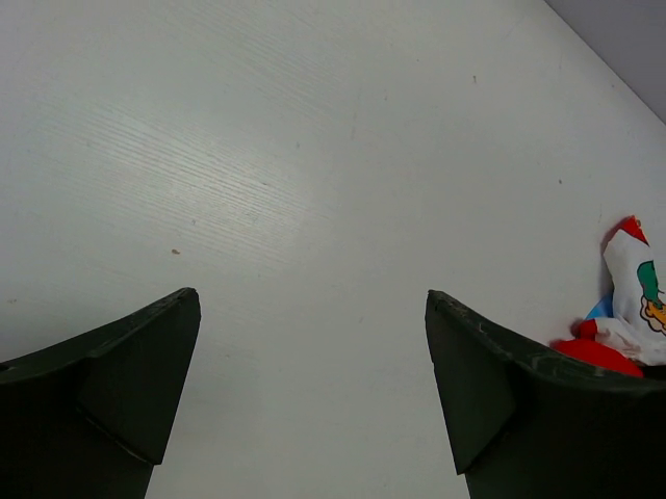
Q: For my depth test, please say which of pixel (282, 310) and pixel (597, 48) is the farther object. Answer in JSON.
A: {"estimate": "pixel (597, 48)"}
Q: Report the depth value at pixel (17, 369). I need it in m. Round it. Answer in JSON.
A: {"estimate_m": 0.08}
Q: Distance from camera: which is greater, pixel (343, 92) or pixel (596, 159)? Answer in JSON.
A: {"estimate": "pixel (596, 159)"}
Q: So how far away from us is pixel (20, 269) in this picture in m? Round it. Answer in JSON.
A: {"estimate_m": 0.30}
